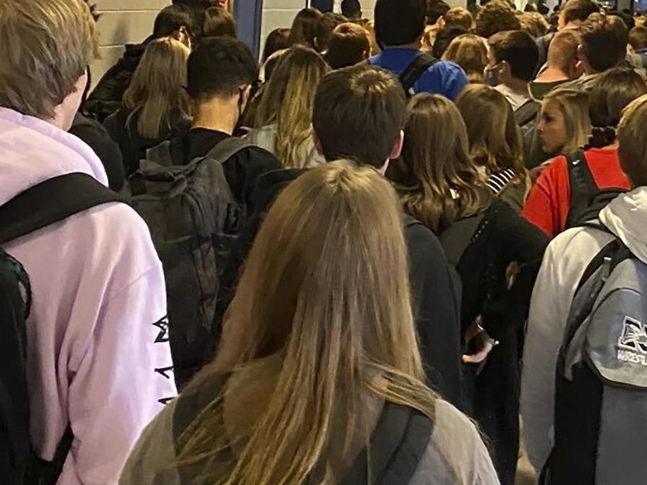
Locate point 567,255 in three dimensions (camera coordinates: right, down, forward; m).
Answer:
(0.49, 0.03, 2.51)

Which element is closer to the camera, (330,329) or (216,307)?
(330,329)

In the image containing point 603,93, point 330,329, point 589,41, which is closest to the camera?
point 330,329

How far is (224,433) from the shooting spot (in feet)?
4.40

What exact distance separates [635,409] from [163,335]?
1.04m

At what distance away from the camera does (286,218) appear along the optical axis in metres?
1.39

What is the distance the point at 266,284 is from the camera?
1387 millimetres

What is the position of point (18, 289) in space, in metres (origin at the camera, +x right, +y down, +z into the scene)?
(-0.40, 0.06, 1.60)

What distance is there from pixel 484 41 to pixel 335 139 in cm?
308

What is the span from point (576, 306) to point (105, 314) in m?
1.11

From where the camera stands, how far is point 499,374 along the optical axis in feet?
10.4

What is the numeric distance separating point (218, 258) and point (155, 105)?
141 centimetres

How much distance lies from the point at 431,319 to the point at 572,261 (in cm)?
31

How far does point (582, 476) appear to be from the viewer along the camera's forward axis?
7.87 feet

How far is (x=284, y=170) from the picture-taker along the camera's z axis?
9.52 ft

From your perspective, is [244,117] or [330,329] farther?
[244,117]

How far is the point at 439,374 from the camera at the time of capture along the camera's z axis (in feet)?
8.05

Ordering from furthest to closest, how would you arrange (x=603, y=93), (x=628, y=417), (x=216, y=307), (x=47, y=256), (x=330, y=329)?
(x=603, y=93)
(x=216, y=307)
(x=628, y=417)
(x=47, y=256)
(x=330, y=329)

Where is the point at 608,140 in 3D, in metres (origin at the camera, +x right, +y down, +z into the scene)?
(0.78, -0.28, 3.45)

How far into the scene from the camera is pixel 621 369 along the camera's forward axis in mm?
2357

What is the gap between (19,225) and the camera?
1.65 meters

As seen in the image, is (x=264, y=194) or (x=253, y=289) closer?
(x=253, y=289)

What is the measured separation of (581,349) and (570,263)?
187mm
